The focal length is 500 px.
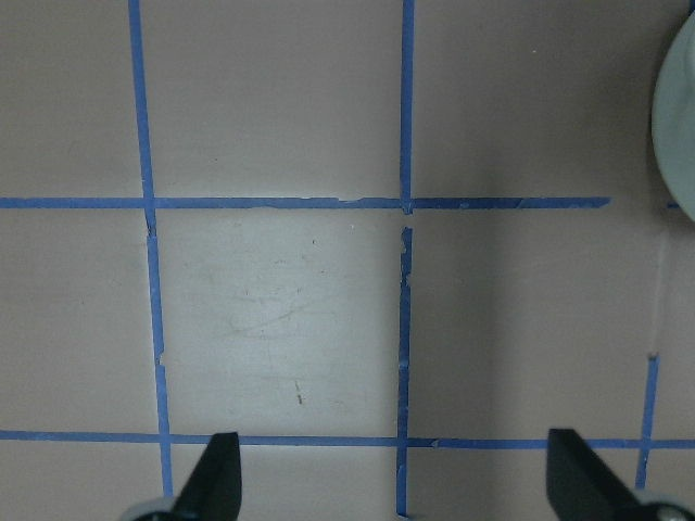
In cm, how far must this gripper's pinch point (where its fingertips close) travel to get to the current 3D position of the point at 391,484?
39.2

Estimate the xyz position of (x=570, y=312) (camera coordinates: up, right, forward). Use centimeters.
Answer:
(-4.7, 20.8, 47.5)

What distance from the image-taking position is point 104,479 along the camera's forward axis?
0.52m

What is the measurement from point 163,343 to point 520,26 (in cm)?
43.7

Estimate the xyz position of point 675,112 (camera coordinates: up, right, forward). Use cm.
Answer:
(12.7, 27.6, 42.5)

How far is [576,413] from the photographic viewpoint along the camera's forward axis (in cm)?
49.3

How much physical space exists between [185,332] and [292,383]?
11.6 cm

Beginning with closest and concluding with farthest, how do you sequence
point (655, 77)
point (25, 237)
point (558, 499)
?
point (558, 499) < point (655, 77) < point (25, 237)

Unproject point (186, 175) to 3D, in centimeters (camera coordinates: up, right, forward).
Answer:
(8.0, -15.1, 46.2)

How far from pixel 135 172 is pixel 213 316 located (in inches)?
5.99

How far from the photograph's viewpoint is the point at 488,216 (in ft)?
1.51

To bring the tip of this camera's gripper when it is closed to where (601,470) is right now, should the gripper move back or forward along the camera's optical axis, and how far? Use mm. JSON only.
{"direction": "back", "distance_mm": 41}

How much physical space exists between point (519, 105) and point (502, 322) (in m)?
0.20

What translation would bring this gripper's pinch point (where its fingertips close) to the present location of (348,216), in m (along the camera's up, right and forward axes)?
(0.100, -0.015, 0.305)

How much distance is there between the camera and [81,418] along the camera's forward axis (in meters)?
0.51

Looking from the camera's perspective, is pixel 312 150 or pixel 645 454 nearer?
pixel 312 150

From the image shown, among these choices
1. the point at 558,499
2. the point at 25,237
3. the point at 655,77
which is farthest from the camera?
the point at 25,237

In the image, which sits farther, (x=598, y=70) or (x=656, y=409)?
(x=656, y=409)

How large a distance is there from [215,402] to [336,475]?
14.3 centimetres

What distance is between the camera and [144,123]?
17.90 inches

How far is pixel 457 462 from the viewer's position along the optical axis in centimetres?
50.7

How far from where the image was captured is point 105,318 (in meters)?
0.49

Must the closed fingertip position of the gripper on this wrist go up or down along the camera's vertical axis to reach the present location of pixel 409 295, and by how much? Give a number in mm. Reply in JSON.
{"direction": "up", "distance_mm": 26}

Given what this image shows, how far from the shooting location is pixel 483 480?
1.670 feet

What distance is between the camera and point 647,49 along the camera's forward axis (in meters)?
0.43

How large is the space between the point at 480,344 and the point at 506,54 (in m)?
0.26
